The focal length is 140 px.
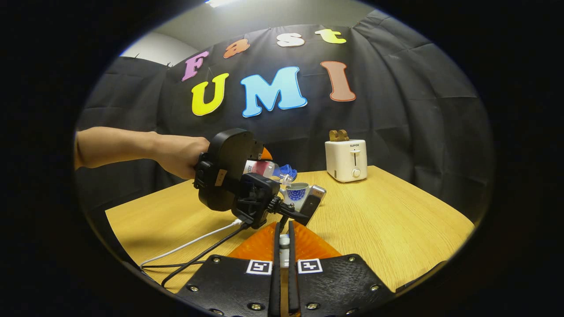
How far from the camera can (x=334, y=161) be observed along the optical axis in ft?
1.70

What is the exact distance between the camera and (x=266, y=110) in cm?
68.9

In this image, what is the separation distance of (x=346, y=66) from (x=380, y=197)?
81.4cm

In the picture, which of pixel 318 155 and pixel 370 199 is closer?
pixel 370 199

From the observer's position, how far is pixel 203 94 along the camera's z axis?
2.329 ft

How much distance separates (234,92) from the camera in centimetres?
69.7

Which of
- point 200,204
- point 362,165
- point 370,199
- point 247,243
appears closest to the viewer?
point 247,243

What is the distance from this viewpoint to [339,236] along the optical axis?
20.1cm

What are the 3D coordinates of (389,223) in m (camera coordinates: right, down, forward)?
(0.207, 0.135, 0.188)

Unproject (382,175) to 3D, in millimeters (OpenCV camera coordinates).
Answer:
(406, 64, 466)

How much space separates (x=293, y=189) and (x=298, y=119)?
0.47m

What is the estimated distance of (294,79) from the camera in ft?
2.12

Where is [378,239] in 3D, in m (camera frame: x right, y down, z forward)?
(0.160, 0.147, 0.158)

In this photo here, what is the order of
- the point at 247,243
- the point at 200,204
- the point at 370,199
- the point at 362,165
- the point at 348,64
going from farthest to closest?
the point at 348,64
the point at 362,165
the point at 200,204
the point at 370,199
the point at 247,243

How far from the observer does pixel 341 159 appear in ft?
1.54

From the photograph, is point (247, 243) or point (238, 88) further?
point (238, 88)

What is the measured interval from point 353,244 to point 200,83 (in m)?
1.16

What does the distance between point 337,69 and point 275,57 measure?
1.275 feet

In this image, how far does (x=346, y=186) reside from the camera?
44.6cm

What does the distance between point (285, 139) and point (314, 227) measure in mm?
534

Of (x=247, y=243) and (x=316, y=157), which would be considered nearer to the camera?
(x=247, y=243)

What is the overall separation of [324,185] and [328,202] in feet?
0.48

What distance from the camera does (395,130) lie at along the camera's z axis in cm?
57.1
